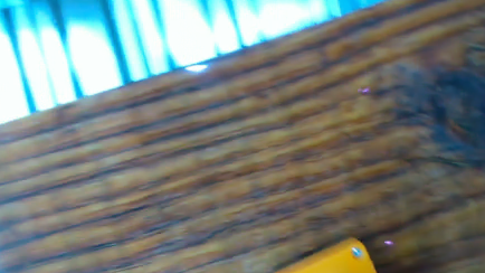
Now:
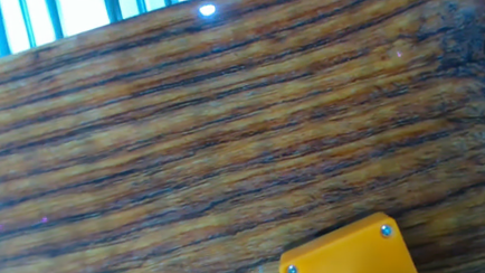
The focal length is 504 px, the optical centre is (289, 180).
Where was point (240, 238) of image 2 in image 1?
[236, 262]
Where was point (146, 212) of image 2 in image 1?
[157, 241]
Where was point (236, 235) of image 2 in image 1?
[233, 259]
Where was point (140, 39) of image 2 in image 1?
[148, 98]
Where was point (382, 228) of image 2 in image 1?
[354, 251]
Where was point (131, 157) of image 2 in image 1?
[143, 195]
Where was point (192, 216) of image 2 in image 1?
[196, 244]
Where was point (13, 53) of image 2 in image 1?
[40, 110]
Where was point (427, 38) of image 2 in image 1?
[384, 94]
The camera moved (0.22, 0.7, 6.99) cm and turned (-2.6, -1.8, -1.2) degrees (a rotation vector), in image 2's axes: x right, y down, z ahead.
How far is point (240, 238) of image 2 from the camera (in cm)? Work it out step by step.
Match in image 1: (236, 262)
Lens distortion: small
With the camera's turn undone = (236, 262) rotated by (2.6, 1.8, 1.2) degrees = (251, 238)
Parallax in x = 251 − 240 = 11 px
Pixels from centre = 251 − 289 = -38 px
Depth = (focal length × move right − pixels from centre × move ahead) / parallax = (504 × 0.22 − (-38) × 6.99) / 11 = (110.88 − (-265.62)) / 11 = 376.5 / 11 = 34.2 cm
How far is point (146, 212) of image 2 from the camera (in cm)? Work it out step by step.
Match in image 1: (157, 241)
Lens distortion: small
With the camera's turn undone = (157, 241) rotated by (2.6, 1.8, 1.2) degrees = (173, 215)
Parallax in x = 173 − 146 = 27 px
Pixels from centre = 173 − 289 = -116 px
Depth = (focal length × move right − pixels from centre × move ahead) / parallax = (504 × 0.22 − (-116) × 6.99) / 27 = (110.88 − (-810.84)) / 27 = 921.72 / 27 = 34.1 cm
